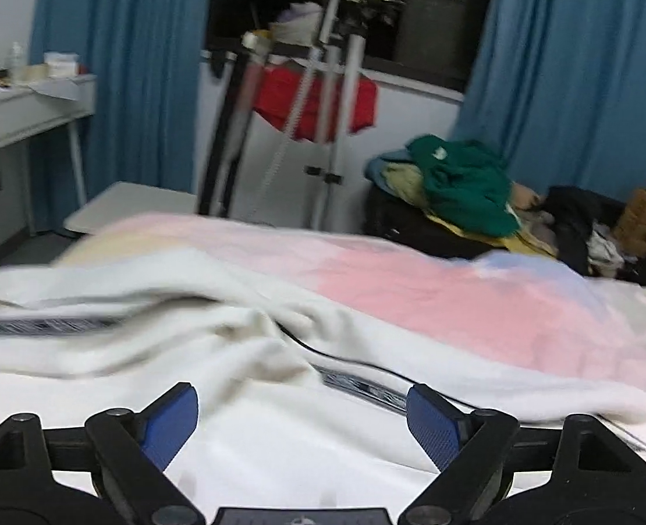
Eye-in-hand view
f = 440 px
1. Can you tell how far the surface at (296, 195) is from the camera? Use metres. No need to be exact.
Roughly 1.8 m
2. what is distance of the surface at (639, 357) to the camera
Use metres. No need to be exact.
Roughly 0.6 m
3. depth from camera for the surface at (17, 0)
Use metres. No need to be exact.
Roughly 1.3 m
